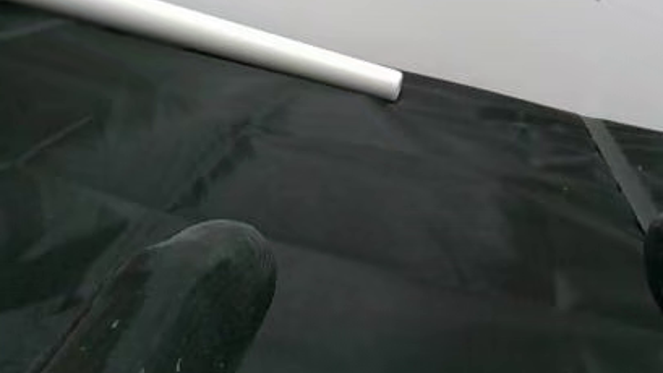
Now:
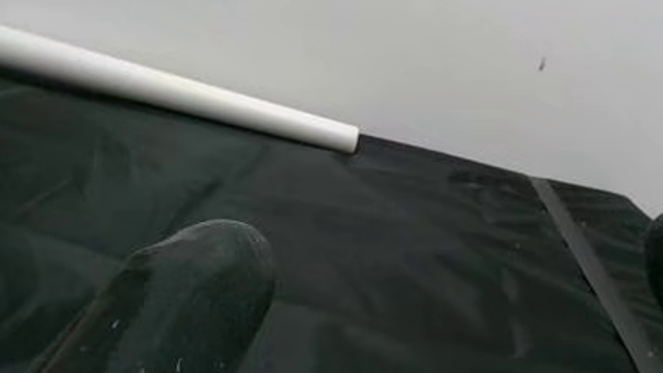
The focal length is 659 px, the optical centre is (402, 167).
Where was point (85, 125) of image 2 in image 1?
[112, 63]
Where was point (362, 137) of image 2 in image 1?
[404, 78]
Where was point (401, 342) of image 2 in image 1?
[431, 294]
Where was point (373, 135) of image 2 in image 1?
[416, 72]
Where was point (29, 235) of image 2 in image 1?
[41, 176]
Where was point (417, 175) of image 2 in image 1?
[460, 115]
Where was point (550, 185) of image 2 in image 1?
[604, 126]
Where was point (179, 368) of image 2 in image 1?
on the gripper
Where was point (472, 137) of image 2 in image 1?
[520, 74]
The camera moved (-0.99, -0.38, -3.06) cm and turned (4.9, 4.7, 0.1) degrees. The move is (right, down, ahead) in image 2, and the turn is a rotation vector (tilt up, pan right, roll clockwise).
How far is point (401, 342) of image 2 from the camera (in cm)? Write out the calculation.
In image 1: (431, 294)
Lens distortion: small
Corrected for the turn = (431, 294) rotated by (-4.9, -4.7, -0.1) degrees = (377, 354)
Shift in x = 377 - 401 = -24 px
Pixels from centre = 377 - 402 = -25 px
Depth = (focal length × move right - pixels from centre × move ahead) / shift = (659 × (-0.99) - (-25) × (-3.06)) / (-24) = (-652.41 - 76.5) / (-24) = -728.91 / (-24) = 30.4 cm
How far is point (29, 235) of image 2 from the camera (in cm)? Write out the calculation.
In image 1: (41, 176)
Lens distortion: small
Corrected for the turn = (41, 176) rotated by (-4.9, -4.7, -0.1) degrees = (-35, 235)
Shift in x = -35 - 29 = -64 px
Pixels from centre = -35 - 402 = -437 px
Depth = (focal length × move right - pixels from centre × move ahead) / shift = (659 × (-0.99) - (-437) × (-3.06)) / (-64) = (-652.41 - 1337.22) / (-64) = -1989.63 / (-64) = 31.1 cm
